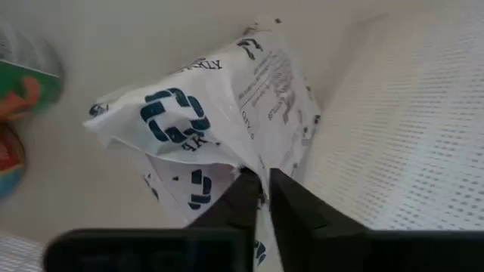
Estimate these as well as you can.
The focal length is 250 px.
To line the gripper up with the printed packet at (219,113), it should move 1.9 centimetres left and 3.3 centimetres up.
